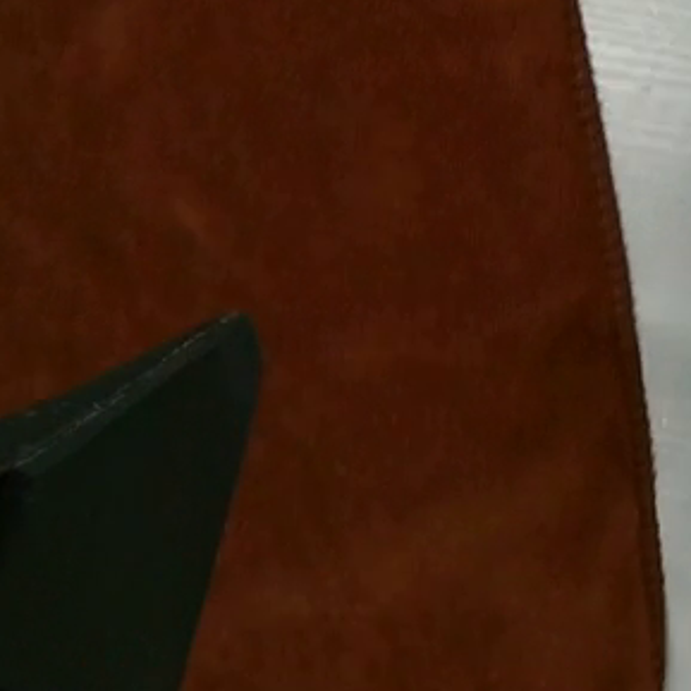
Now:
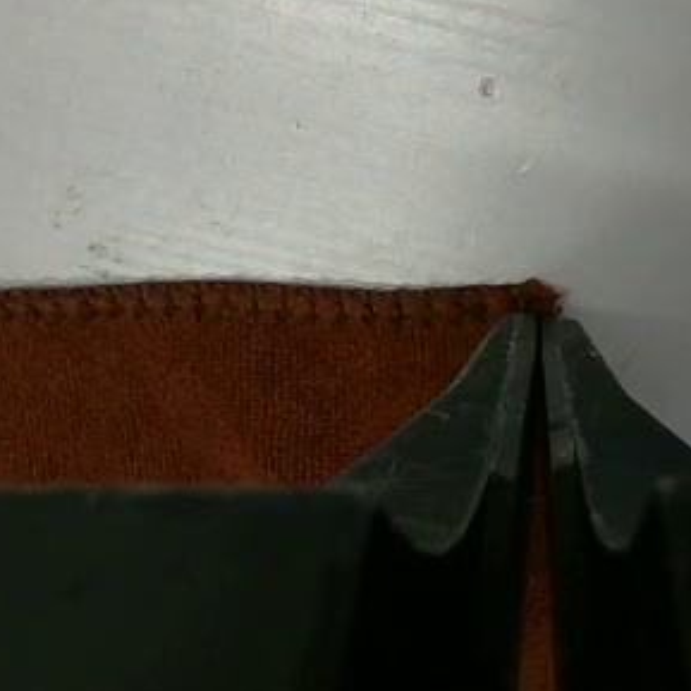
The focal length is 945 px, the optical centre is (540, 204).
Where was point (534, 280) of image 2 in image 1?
out of view
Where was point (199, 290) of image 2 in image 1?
out of view
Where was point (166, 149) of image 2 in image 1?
out of view
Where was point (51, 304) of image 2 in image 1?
out of view
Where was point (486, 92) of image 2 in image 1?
out of view
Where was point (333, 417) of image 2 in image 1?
out of view
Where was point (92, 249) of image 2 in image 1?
out of view
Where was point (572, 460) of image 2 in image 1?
on the gripper
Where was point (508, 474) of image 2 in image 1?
on the gripper
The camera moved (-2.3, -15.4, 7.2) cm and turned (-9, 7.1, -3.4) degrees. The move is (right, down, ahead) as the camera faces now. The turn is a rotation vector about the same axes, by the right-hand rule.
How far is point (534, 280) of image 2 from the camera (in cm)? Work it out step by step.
Match in image 1: out of view, so can't triangulate
Depth: about 14.9 cm
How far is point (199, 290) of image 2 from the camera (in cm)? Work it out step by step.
Match in image 1: out of view, so can't triangulate
Depth: about 15.5 cm
